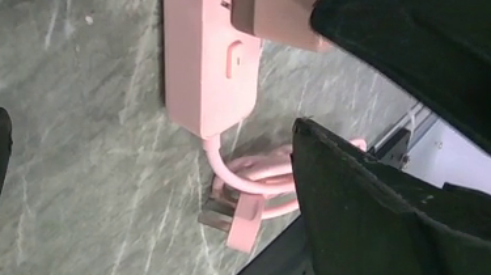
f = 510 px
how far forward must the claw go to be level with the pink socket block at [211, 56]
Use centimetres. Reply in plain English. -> Counting only the direction the gripper points, the pink socket block at [211, 56] is ahead of the jaw tips by 7.0 centimetres.
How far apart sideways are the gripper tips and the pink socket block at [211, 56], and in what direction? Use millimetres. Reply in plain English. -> To line the gripper up with the pink socket block at [211, 56], it needs to move 24 millimetres to the right.
